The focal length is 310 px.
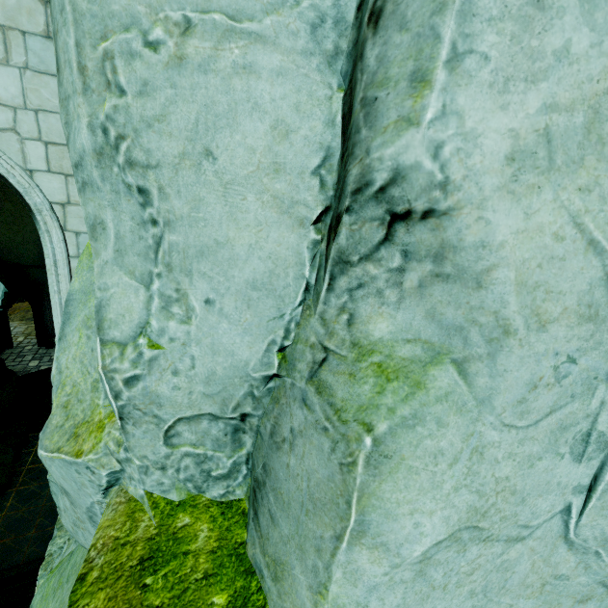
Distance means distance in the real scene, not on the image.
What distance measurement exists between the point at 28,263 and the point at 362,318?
64.0 feet

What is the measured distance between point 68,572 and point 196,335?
2.30 m

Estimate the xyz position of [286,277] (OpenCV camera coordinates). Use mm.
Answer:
(-56, -85, 1002)

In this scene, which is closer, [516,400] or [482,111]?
[482,111]

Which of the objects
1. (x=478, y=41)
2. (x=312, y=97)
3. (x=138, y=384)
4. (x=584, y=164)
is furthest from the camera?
(x=138, y=384)

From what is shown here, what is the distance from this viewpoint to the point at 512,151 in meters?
0.71

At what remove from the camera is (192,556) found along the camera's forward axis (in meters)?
1.05

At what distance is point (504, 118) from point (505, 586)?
4.38 ft

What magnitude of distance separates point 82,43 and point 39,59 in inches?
196

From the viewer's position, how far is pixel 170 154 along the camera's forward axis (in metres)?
0.93

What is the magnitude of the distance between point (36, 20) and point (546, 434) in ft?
21.4

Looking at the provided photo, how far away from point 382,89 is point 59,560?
5571mm

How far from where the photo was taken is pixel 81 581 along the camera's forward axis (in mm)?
1010

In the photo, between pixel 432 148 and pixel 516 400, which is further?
pixel 516 400

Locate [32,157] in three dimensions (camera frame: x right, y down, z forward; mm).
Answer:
(-3805, -2052, 4343)

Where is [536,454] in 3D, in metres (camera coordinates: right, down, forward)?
(0.64, 0.42, 0.85)

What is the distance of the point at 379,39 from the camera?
76 cm

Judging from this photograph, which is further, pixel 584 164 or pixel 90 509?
pixel 90 509

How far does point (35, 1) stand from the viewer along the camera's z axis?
154 inches

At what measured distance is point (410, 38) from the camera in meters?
0.71

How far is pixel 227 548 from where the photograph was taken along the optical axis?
108 centimetres

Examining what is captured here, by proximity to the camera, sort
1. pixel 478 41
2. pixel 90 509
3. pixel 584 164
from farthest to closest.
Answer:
pixel 90 509
pixel 584 164
pixel 478 41

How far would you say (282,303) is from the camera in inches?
40.1
